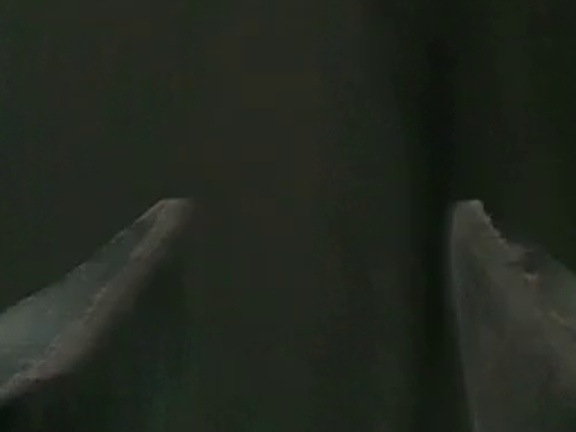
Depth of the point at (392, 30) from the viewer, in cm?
31.4cm.

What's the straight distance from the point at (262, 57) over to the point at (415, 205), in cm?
8.9cm.

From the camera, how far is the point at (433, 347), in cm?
30.0cm.

